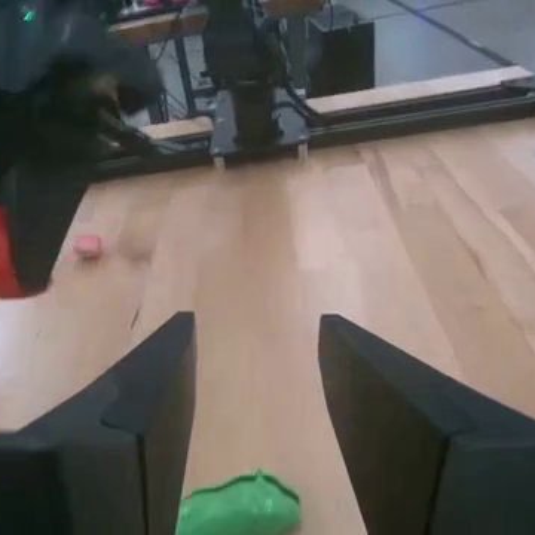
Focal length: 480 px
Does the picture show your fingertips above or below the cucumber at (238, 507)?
Above
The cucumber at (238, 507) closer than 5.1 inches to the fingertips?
No
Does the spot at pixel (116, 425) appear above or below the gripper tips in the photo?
Below
